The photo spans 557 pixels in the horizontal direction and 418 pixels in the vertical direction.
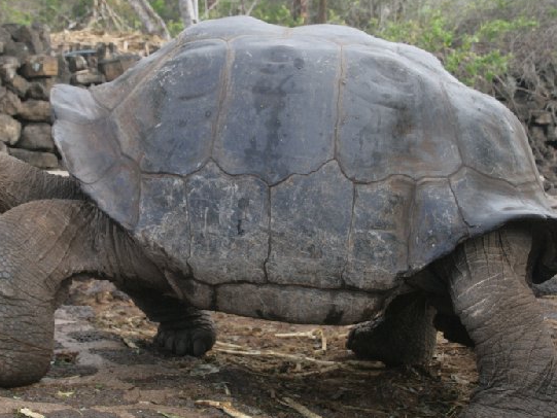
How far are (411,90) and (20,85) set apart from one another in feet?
20.5

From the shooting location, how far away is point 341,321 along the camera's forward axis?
9.63 feet

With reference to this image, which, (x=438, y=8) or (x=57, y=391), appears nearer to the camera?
(x=57, y=391)

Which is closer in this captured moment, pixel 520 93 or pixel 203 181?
pixel 203 181

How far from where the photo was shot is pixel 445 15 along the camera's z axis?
550 inches

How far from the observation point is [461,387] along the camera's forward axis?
3612 mm

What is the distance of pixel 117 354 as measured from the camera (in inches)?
143

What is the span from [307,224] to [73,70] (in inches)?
271

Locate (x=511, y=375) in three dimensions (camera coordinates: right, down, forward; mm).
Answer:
(836, 597, 2873)

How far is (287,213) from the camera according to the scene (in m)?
2.80

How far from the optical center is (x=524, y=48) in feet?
40.8

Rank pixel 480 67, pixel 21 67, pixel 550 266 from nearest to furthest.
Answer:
pixel 550 266, pixel 21 67, pixel 480 67

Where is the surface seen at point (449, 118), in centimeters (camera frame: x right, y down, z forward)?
(65, -34, 298)

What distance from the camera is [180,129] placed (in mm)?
2955

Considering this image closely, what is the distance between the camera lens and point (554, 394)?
2874 millimetres

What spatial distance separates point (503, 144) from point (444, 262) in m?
0.53

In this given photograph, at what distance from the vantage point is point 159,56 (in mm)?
3316

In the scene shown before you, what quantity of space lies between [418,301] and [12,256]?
5.82ft

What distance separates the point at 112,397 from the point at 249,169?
0.96m

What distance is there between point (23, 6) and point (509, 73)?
30.9 ft

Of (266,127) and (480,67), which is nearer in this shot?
(266,127)

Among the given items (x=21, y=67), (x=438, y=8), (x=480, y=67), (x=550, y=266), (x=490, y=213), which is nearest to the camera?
(x=490, y=213)

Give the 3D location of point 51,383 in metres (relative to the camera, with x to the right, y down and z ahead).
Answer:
(-0.86, 0.66, 3.00)
